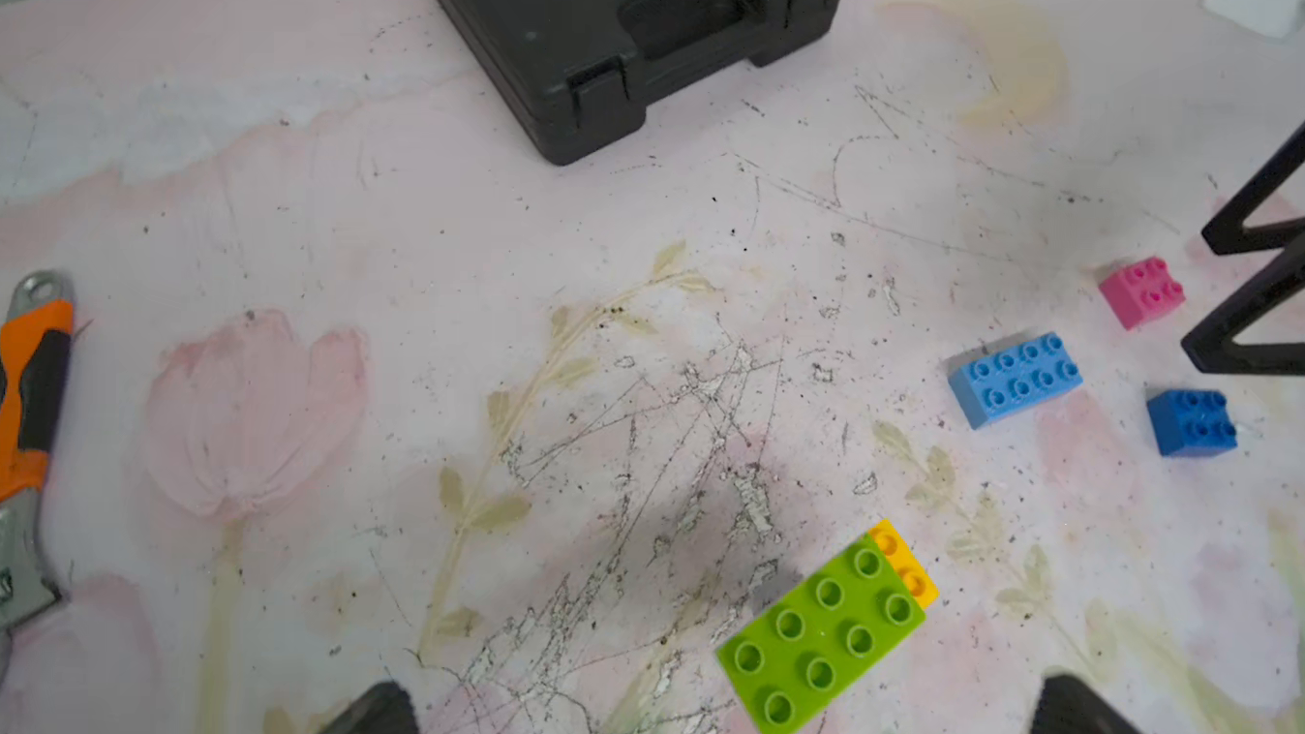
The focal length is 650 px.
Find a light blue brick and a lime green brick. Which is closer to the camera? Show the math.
Light blue brick: at (1025, 375), depth ≈ 36.2 cm
Lime green brick: at (832, 628), depth ≈ 20.9 cm
Compare the depths: 20.9 < 36.2
Closer to the camera: lime green brick
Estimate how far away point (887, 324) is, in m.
0.390
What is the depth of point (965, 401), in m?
0.367
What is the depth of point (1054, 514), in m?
0.352
